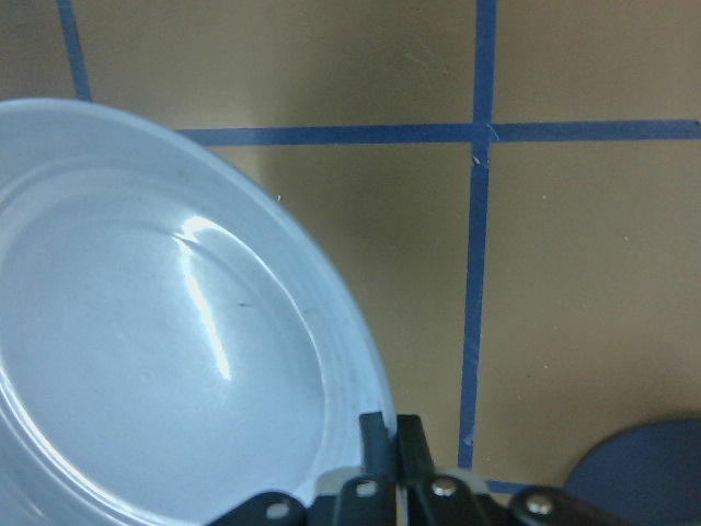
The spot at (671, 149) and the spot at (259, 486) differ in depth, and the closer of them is the spot at (259, 486).
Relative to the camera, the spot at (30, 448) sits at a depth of 20 cm.
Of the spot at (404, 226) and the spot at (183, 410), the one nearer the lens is the spot at (183, 410).
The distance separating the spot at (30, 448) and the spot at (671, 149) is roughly 32 cm.
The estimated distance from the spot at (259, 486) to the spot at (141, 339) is 7 cm.
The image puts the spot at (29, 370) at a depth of 19 cm.
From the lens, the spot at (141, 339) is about 19 cm away.
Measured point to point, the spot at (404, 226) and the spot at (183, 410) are 16 cm apart.
